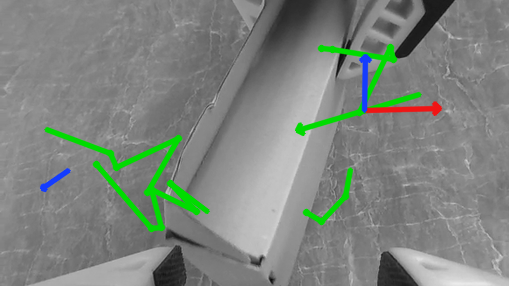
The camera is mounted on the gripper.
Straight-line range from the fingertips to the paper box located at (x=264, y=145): 0.05 metres.
